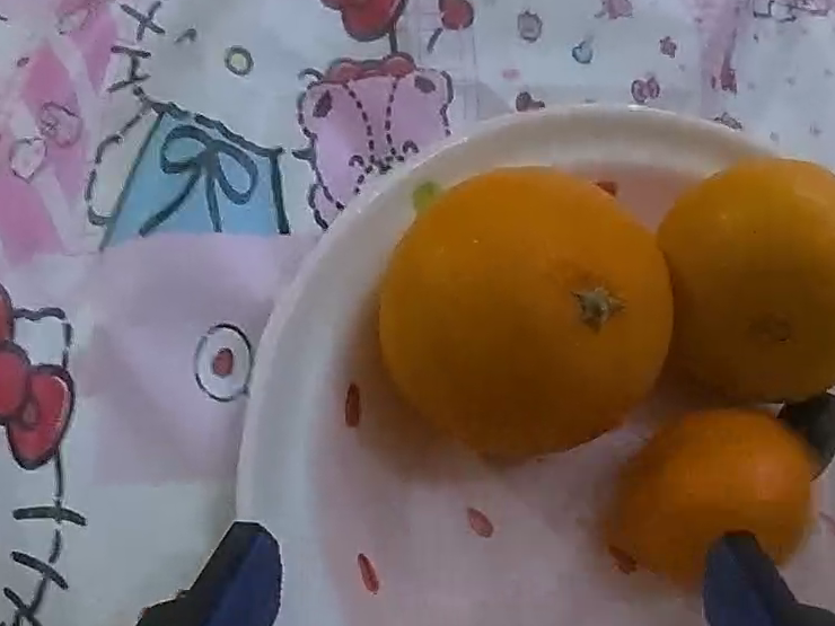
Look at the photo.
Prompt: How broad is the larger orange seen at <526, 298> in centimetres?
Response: About 5.8 cm

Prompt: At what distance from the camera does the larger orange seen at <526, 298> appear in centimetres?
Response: About 12.7 cm

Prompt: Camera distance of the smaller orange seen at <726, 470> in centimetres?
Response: About 14.8 cm

